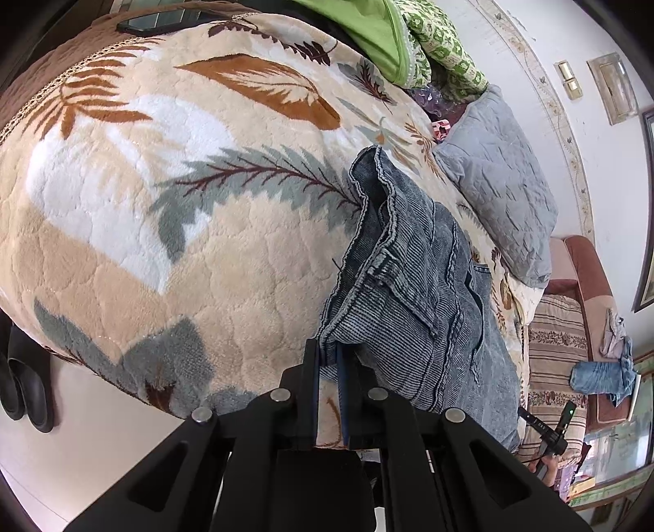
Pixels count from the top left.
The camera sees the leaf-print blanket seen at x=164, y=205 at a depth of 0.098 metres.
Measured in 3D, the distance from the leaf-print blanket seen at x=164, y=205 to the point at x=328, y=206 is 0.109 metres.
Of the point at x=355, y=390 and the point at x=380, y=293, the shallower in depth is the point at x=355, y=390.
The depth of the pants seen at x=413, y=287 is 0.139 metres.
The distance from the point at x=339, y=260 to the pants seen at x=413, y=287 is 0.052 metres.
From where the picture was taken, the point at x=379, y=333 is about 0.121 metres away.
